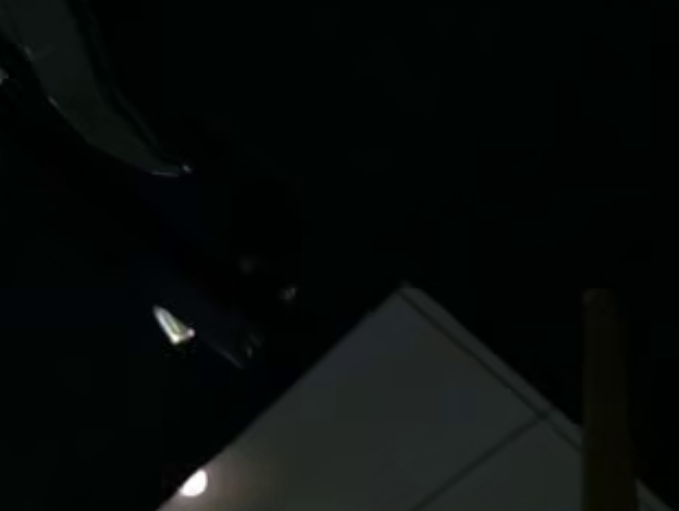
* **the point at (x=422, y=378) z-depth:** 90 cm
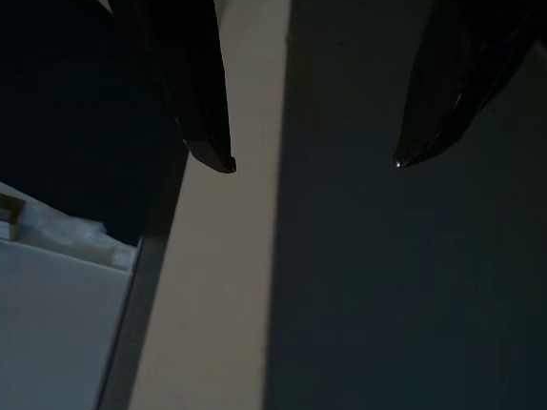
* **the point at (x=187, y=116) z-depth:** 8 cm
